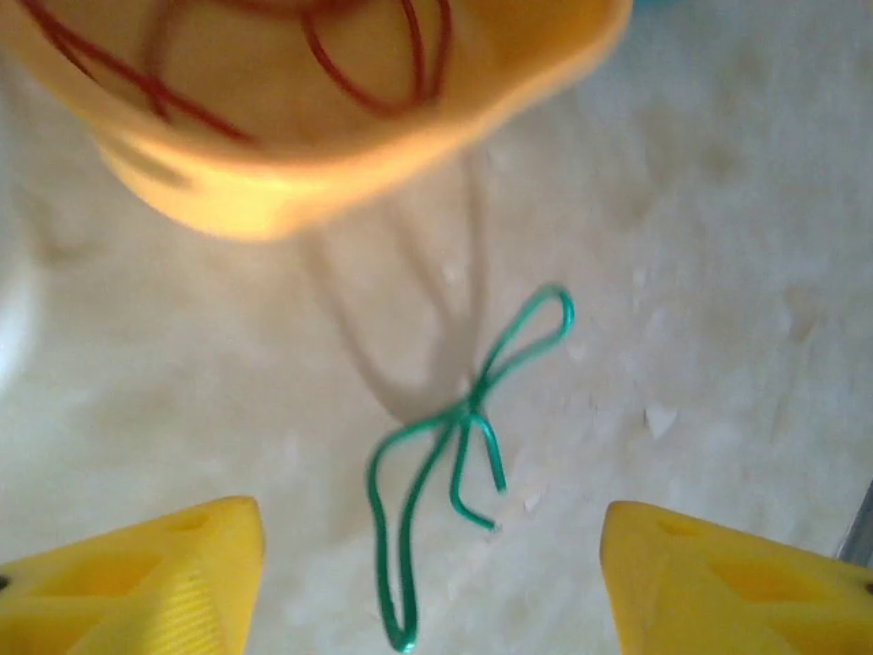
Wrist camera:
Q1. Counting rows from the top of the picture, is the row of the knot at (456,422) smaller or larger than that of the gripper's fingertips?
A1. smaller

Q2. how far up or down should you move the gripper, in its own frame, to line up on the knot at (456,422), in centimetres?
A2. down by 2.9 centimetres

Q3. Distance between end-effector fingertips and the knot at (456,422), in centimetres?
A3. 7.9 centimetres

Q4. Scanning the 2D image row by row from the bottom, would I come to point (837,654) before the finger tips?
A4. yes

